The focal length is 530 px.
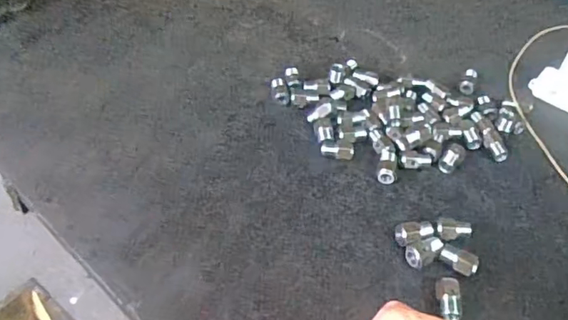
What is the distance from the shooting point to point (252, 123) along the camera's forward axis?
2.397 ft

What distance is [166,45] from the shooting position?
85.1cm

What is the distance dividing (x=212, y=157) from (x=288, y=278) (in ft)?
0.633

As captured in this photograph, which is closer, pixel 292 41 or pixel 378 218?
pixel 378 218

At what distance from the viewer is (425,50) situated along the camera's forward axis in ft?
2.948

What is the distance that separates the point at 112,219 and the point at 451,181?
1.369ft

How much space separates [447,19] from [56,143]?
69.8 cm

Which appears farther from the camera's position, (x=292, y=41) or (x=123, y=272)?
(x=292, y=41)

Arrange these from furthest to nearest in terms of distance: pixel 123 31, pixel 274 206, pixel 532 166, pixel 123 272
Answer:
pixel 123 31
pixel 532 166
pixel 274 206
pixel 123 272

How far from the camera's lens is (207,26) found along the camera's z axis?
2.882 ft

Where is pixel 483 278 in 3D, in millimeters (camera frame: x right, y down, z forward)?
(221, 129, 593)

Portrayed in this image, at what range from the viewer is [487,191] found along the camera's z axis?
26.83 inches

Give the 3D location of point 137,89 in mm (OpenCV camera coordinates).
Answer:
(-212, -104, 777)

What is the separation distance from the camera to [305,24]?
2.991ft

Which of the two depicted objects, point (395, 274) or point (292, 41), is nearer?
point (395, 274)

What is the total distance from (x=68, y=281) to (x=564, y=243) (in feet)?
3.442

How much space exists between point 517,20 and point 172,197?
2.441 ft

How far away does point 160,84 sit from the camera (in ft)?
2.585

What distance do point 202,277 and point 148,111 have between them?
0.277 m

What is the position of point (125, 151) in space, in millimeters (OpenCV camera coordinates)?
(-199, -14, 681)

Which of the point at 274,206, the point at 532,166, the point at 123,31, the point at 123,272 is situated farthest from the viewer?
the point at 123,31

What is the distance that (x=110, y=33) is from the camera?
0.864 metres

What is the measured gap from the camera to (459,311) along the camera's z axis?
0.552 m
